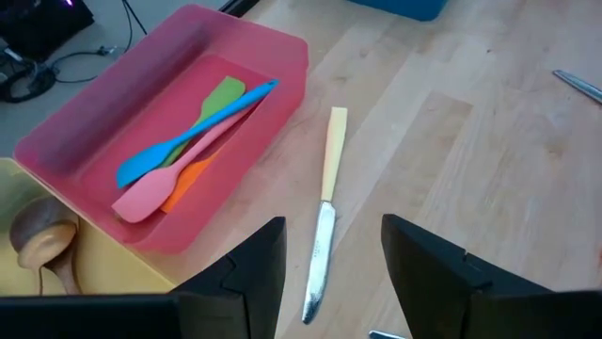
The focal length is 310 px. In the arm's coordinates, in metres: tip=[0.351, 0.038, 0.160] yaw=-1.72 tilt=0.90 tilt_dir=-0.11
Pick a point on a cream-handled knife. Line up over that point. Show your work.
Cream-handled knife: pixel (337, 123)
Where the gripper would land: (326, 300)
Gap right in the image ≈ 0.018 m
Gap up in the image ≈ 0.175 m
Image right, in the arm's axes = (cos(yaw), sin(yaw)) = (cos(-1.72), sin(-1.72)) = (-0.149, -0.989)
Image up, in the arm's axes = (-sin(yaw), cos(yaw)) = (0.989, -0.149)
Move = gap right × image right + gap up × image up = 0.018 × (-0.149, -0.989) + 0.175 × (0.989, -0.149) = (0.170, -0.044) m
Target = tip + move = (0.351, 0.038) + (0.170, -0.044) = (0.521, -0.006) m
Distance to move = √(0.170² + (-0.044)²) = 0.176 m
Lined up already (within 0.02 m)? 0.176 ≥ 0.02, so no
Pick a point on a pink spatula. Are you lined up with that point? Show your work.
Pink spatula: pixel (141, 201)
Where the gripper would land: (326, 300)
Gap right in the image ≈ -0.181 m
Gap up in the image ≈ 0.093 m
Image right, in the arm's axes = (cos(yaw), sin(yaw)) = (cos(-1.72), sin(-1.72)) = (-0.149, -0.989)
Image up, in the arm's axes = (-sin(yaw), cos(yaw)) = (0.989, -0.149)
Move = gap right × image right + gap up × image up = -0.181 × (-0.149, -0.989) + 0.093 × (0.989, -0.149) = (0.119, 0.165) m
Target = tip + move = (0.351, 0.038) + (0.119, 0.165) = (0.470, 0.203) m
Distance to move = √(0.119² + 0.165²) = 0.203 m
Lined up (within 0.02 m)? 0.203 ≥ 0.02, so no
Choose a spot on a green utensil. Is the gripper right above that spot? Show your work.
Green utensil: pixel (229, 90)
Where the gripper would land: (326, 300)
Gap right in the image ≈ -0.110 m
Gap up in the image ≈ 0.241 m
Image right, in the arm's axes = (cos(yaw), sin(yaw)) = (cos(-1.72), sin(-1.72)) = (-0.149, -0.989)
Image up, in the arm's axes = (-sin(yaw), cos(yaw)) = (0.989, -0.149)
Move = gap right × image right + gap up × image up = -0.110 × (-0.149, -0.989) + 0.241 × (0.989, -0.149) = (0.255, 0.073) m
Target = tip + move = (0.351, 0.038) + (0.255, 0.073) = (0.606, 0.111) m
Distance to move = √(0.255² + 0.073²) = 0.265 m
Lined up (within 0.02 m)? 0.265 ≥ 0.02, so no
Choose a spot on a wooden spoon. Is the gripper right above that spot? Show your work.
Wooden spoon: pixel (44, 222)
Where the gripper would land: (326, 300)
Gap right in the image ≈ -0.276 m
Gap up in the image ≈ 0.073 m
Image right, in the arm's axes = (cos(yaw), sin(yaw)) = (cos(-1.72), sin(-1.72)) = (-0.149, -0.989)
Image up, in the arm's axes = (-sin(yaw), cos(yaw)) = (0.989, -0.149)
Move = gap right × image right + gap up × image up = -0.276 × (-0.149, -0.989) + 0.073 × (0.989, -0.149) = (0.113, 0.262) m
Target = tip + move = (0.351, 0.038) + (0.113, 0.262) = (0.464, 0.300) m
Distance to move = √(0.113² + 0.262²) = 0.285 m
Lined up (within 0.02 m)? 0.285 ≥ 0.02, so no
